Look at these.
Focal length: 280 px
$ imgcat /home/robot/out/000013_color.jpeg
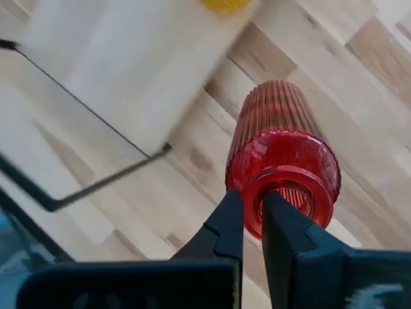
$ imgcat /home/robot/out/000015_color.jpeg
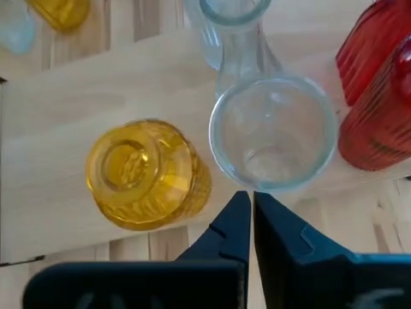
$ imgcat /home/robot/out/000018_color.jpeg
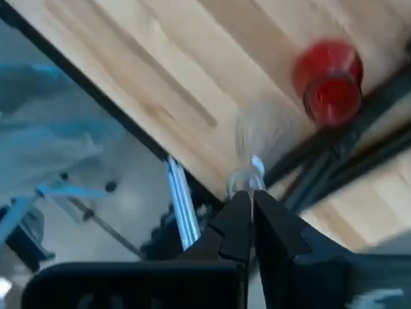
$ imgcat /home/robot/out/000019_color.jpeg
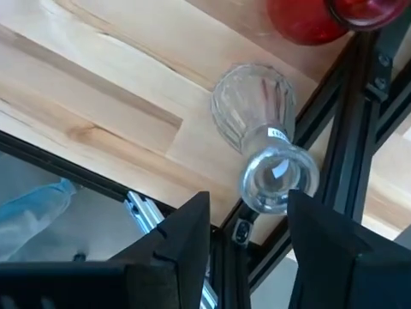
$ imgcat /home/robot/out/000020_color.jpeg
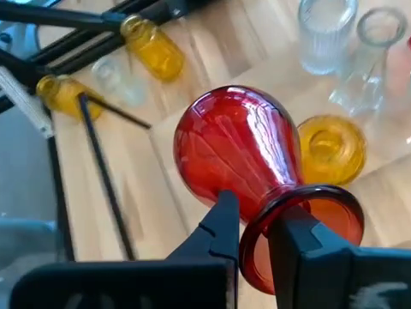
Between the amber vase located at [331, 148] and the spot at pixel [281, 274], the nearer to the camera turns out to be the spot at pixel [281, 274].
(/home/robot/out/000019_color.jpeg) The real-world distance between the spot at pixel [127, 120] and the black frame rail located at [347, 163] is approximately 7.5 inches.
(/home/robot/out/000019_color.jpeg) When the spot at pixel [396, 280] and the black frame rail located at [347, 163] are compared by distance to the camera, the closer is the spot at pixel [396, 280].
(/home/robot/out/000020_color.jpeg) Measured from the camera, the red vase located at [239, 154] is 4.6 inches away.
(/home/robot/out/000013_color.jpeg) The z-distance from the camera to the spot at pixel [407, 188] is 11.0 inches.
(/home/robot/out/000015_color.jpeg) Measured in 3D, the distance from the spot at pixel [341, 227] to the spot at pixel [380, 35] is 6.6 inches.
